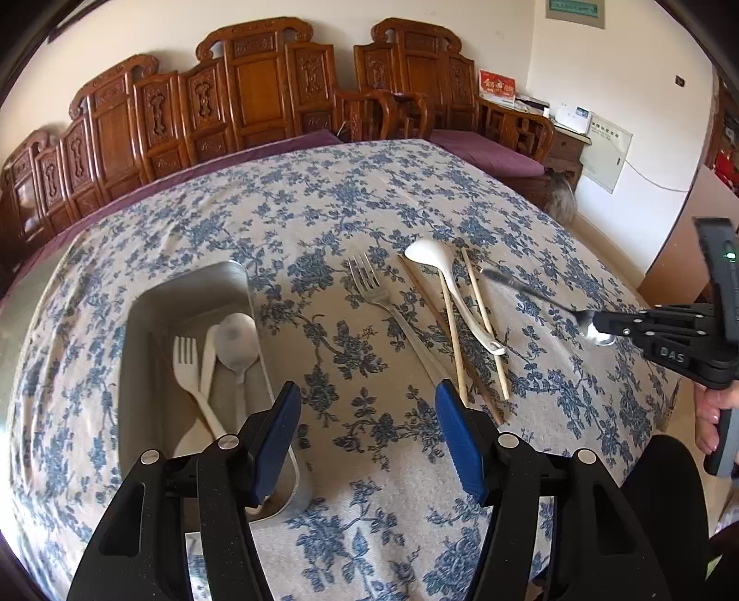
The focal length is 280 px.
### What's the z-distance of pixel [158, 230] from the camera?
14.7 in

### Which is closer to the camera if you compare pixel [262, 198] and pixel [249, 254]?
Pixel [249, 254]

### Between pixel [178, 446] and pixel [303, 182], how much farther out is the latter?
11.9 in

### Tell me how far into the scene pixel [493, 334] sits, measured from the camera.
9.8 in

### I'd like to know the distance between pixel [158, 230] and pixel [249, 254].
9.1 in

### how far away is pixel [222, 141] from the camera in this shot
36.9 in

